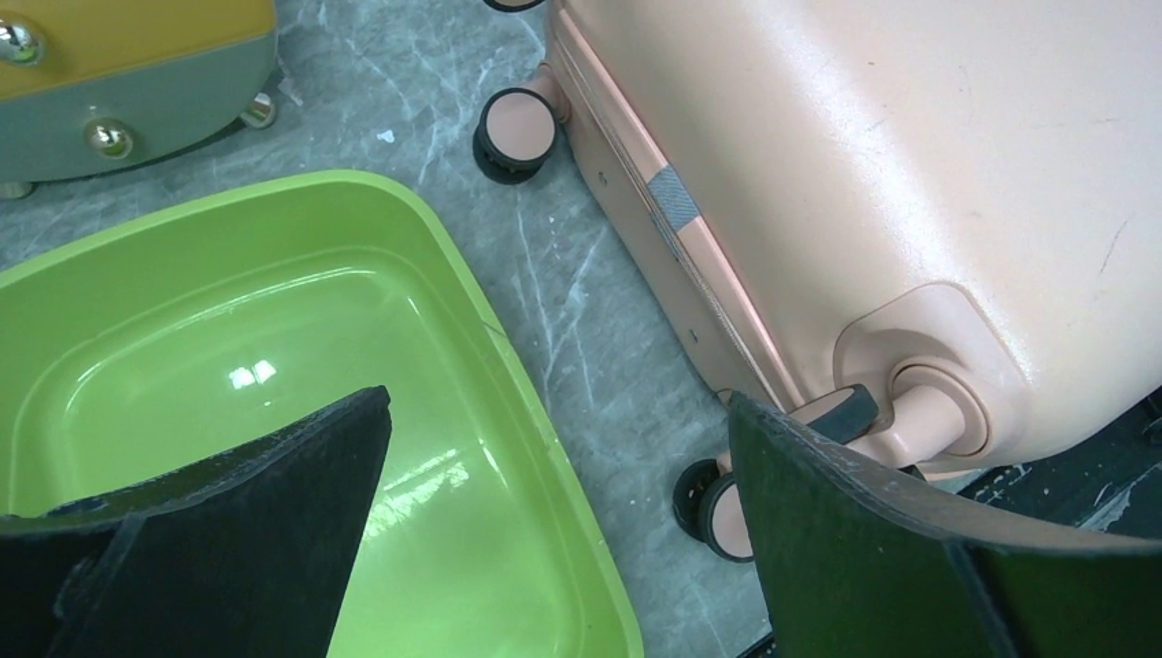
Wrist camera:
Q: Dragging a cursor across the photo from the left edge to the right edge, which would it pass first, the luggage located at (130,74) or the wheel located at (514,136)? Format: JSON
A: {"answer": "the luggage"}
Q: Viewing this photo upside down, on which side of the wheel does the luggage appear: right or left? Format: JSON
A: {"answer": "right"}
